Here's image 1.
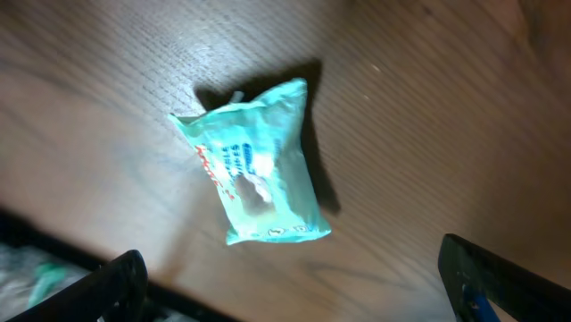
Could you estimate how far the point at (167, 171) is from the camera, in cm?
22.3
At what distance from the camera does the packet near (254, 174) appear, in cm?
16.2
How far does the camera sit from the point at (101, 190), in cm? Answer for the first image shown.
24.4
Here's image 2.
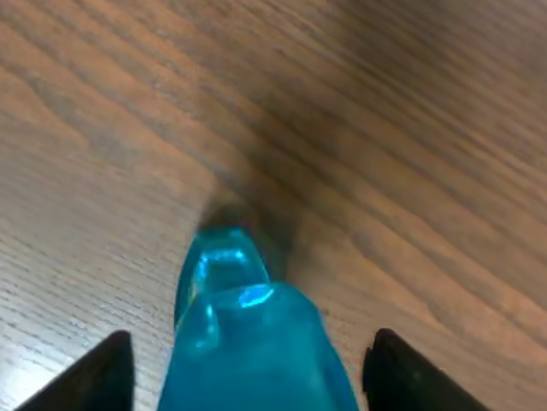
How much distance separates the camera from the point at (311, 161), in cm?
20.2
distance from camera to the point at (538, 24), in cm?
21.8
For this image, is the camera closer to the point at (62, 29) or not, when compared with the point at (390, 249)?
yep
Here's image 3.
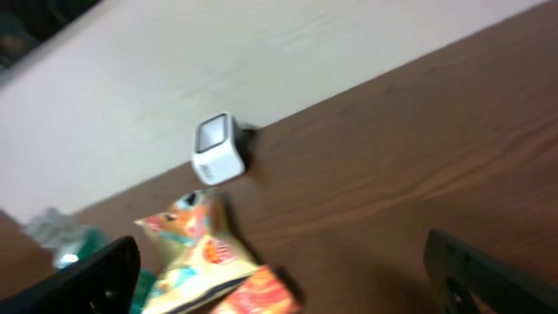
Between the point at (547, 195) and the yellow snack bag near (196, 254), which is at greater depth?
yellow snack bag near (196, 254)
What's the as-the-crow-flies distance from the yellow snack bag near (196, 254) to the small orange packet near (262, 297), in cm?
9.7
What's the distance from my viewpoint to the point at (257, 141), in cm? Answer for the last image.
59.2
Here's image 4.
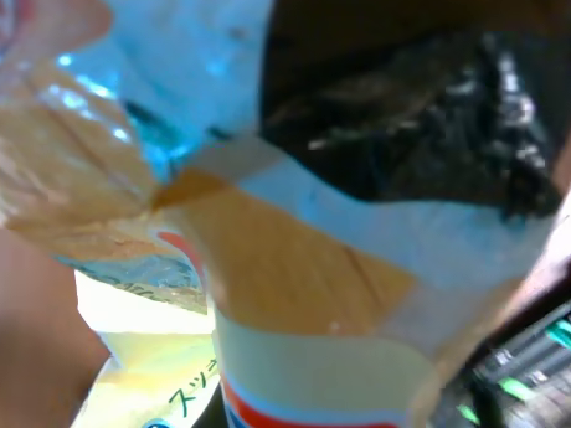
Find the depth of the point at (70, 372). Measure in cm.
67.3
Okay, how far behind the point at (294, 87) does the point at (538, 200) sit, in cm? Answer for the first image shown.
5.0
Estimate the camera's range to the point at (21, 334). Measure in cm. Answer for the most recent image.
65.3
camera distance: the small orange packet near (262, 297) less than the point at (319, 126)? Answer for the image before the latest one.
yep
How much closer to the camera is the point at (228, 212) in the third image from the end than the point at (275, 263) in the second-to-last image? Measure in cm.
11.6
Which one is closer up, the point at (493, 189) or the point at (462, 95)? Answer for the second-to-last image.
point at (493, 189)
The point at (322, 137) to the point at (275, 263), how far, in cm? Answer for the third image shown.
23.5
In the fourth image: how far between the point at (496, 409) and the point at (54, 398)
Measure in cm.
73.7
